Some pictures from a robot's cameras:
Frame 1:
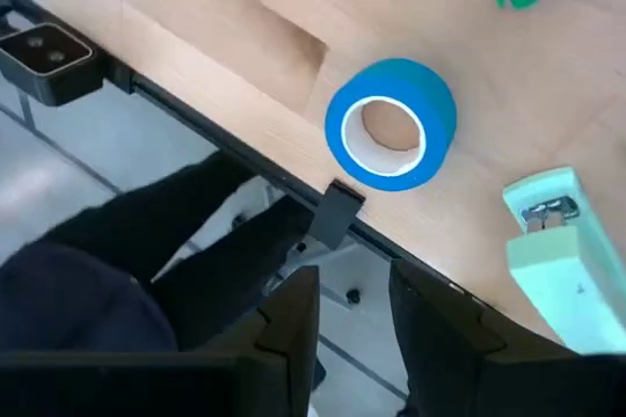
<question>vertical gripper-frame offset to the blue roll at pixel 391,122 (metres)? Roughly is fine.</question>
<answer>up 0.03 metres</answer>
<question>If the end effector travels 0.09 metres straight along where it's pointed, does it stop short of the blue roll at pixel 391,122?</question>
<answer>yes</answer>
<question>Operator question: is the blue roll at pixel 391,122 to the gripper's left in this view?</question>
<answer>no</answer>
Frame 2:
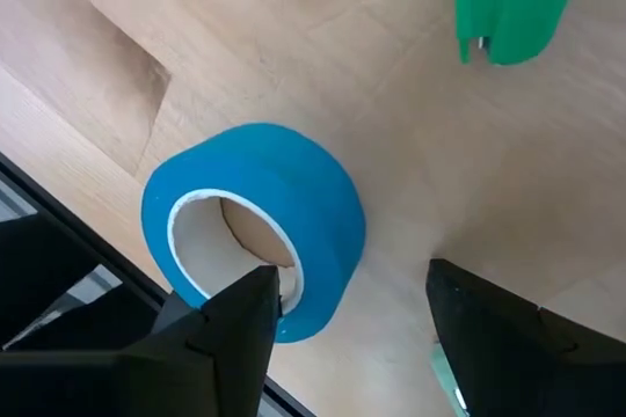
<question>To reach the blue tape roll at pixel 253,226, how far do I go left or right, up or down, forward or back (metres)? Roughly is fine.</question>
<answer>left 0.03 metres, up 0.01 metres and forward 0.02 metres</answer>
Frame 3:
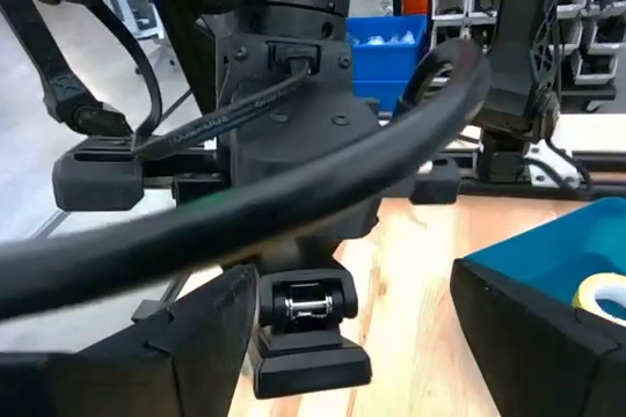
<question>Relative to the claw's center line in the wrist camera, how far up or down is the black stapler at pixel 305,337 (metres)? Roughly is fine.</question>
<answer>down 0.02 metres</answer>
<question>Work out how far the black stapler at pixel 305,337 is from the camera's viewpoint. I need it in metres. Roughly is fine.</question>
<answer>~0.12 metres</answer>
